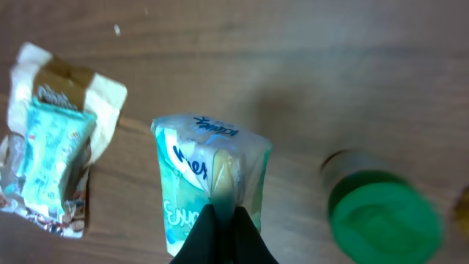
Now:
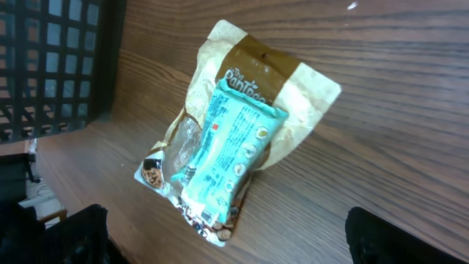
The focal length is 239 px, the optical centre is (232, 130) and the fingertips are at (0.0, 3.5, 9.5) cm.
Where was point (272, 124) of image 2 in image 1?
[81, 125]
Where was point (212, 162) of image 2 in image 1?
[39, 167]
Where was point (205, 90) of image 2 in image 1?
[24, 108]
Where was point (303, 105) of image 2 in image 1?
[104, 106]
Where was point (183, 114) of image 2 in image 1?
[9, 133]
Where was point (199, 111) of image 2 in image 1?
[23, 126]
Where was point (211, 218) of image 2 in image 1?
[58, 215]
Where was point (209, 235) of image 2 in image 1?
[65, 231]
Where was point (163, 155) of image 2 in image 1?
[1, 175]
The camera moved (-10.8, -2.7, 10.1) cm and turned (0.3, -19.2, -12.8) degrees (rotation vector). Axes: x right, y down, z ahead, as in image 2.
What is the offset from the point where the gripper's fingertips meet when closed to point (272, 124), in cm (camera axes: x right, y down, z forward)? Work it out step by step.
In image 1: (81, 125)
Lens distortion: small
With the camera's turn undone = (81, 125) rotated by (-0.3, 19.2, 12.8) degrees = (180, 106)
Shift in x = 180 - 272 = -92 px
Pixels from centre = 180 - 232 = -52 px
Depth = (focal length · move right - pixels from centre · move ahead) / shift = (239 · (-10.8) - (-52) · 10.1) / (-92) = (-2581.2 - (-525.2)) / (-92) = -2056 / (-92) = 22.3 cm
Right of the camera = (x - centre x) · depth / focal length = (272 - 232) · 22.3 / 239 = 3.7 cm
Down from the camera = (y - centre y) · depth / focal length = (124 - 130) · 22.3 / 239 = -0.6 cm
From the fingertips = (right, down, depth) - fingertips = (3.7, -0.6, 22.3) - (0.0, 3.5, 9.5) = (3.7, -4.1, 12.8) cm
Is that point where the fingertips would close? no
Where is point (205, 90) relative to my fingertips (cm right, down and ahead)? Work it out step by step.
In image 1: (24, 108)
Lens distortion: small
With the camera's turn undone = (24, 108) rotated by (-0.3, 19.2, 12.8) degrees = (143, 84)
Shift in x = 143 - 205 = -62 px
Pixels from centre = 143 - 232 = -89 px
Depth = (focal length · move right - pixels from centre · move ahead) / shift = (239 · (-10.8) - (-89) · 10.1) / (-62) = (-2581.2 - (-898.9)) / (-62) = -1682.3 / (-62) = 27.1 cm
Right of the camera = (x - centre x) · depth / focal length = (205 - 232) · 27.1 / 239 = -3.1 cm
Down from the camera = (y - centre y) · depth / focal length = (90 - 130) · 27.1 / 239 = -4.5 cm
From the fingertips = (right, down, depth) - fingertips = (-3.1, -4.5, 27.1) - (0.0, 3.5, 9.5) = (-3.1, -8.0, 17.6) cm
Is that point where the fingertips would close? no
